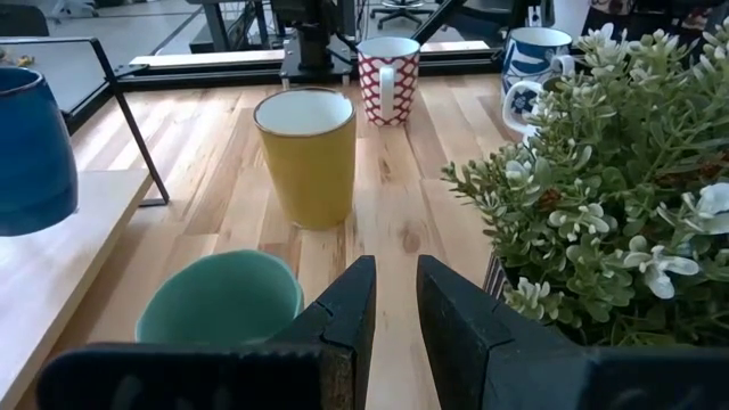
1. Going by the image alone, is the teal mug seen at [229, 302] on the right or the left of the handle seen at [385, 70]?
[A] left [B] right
A
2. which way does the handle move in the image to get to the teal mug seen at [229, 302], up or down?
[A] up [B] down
B
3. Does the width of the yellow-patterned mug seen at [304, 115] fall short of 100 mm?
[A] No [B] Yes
B
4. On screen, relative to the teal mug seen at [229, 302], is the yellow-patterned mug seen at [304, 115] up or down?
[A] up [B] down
A
